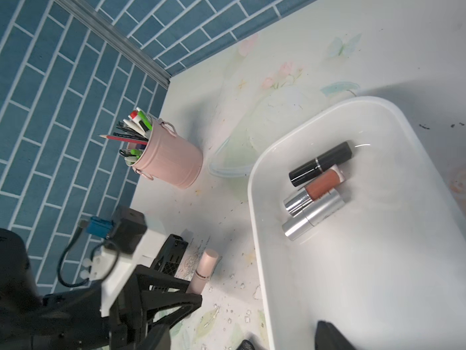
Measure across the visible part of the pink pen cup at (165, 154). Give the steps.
True size ≈ 11.5 cm
Edge pixels: (146, 145), (200, 170)
Apparent size = √((200 - 146)² + (170 - 145)²) = 60 px
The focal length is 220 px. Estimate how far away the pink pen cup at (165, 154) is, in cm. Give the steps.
Depth = focal length × true size / apparent size = 220 × 11.5 / 60 = 42.2 cm
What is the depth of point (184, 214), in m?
0.461
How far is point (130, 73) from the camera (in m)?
0.690
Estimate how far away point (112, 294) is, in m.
0.199
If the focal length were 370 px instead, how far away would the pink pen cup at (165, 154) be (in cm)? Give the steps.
Depth = focal length × true size / apparent size = 370 × 11.5 / 60 = 70.9 cm
